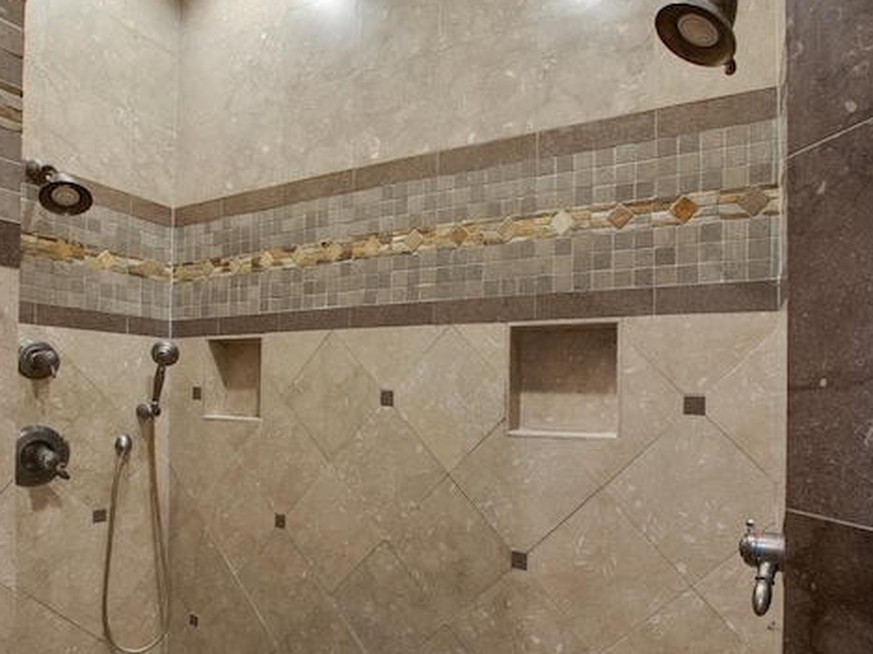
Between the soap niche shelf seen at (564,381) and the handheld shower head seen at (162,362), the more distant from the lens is the handheld shower head.
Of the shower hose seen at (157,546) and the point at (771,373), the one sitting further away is the shower hose seen at (157,546).
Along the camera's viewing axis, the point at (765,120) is 1.34 meters out.
